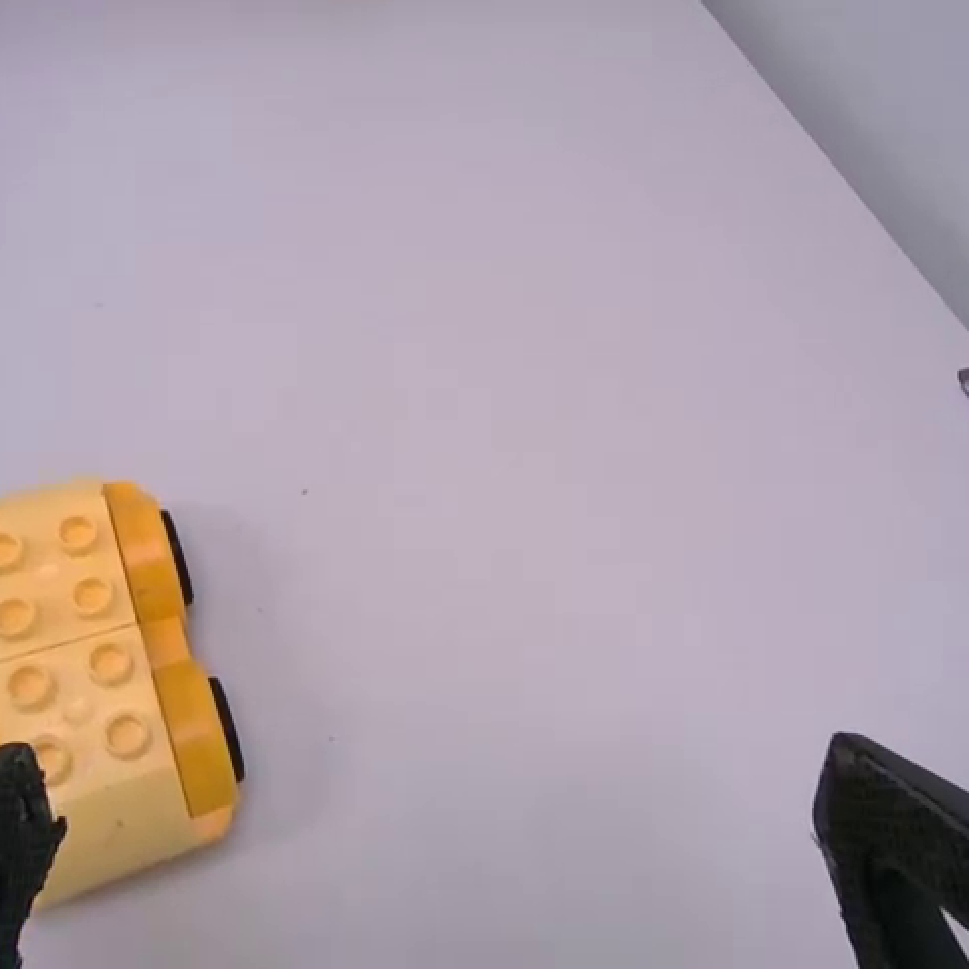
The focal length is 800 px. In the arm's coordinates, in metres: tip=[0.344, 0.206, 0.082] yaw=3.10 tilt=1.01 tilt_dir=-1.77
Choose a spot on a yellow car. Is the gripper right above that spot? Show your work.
Yellow car: pixel (51, 594)
Where the gripper would land: (318, 876)
Error right in the picture: about -0.067 m
Error up in the picture: about 0.052 m
Picture right, in the arm's axes = (cos(yaw), sin(yaw)) = (cos(3.10), sin(3.10)) = (-0.999, 0.042)
Picture up, in the arm's axes = (-sin(yaw), cos(yaw)) = (-0.042, -0.999)
Move = error right * picture right + error up * picture up = -0.067 * (-0.999, 0.042) + 0.052 * (-0.042, -0.999) = (0.065, -0.055) m
Target = tip + move = (0.344, 0.206) + (0.065, -0.055) = (0.409, 0.151) m
Length of the move = sqrt(0.065^2 + (-0.055)^2) = 0.085 m
Lined up (within 0.02 m)? 0.085 >= 0.02, so no
